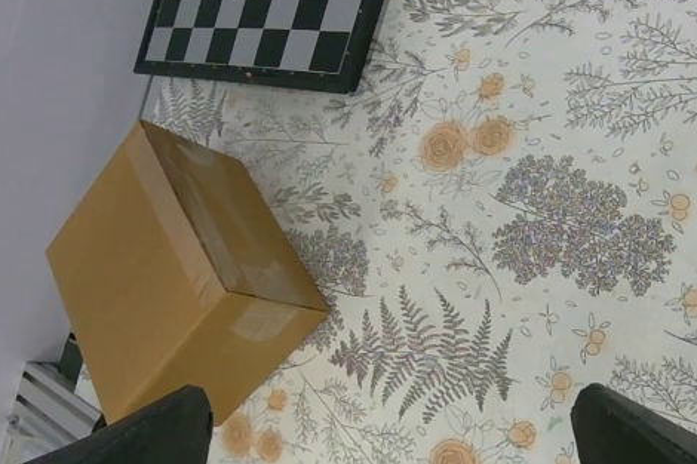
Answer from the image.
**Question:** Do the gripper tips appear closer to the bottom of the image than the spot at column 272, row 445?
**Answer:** No.

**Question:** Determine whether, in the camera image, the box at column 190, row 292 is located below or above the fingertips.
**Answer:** Above.

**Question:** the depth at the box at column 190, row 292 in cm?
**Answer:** 45.5 cm.

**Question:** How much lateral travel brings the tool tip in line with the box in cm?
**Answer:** Left: 14.4 cm.

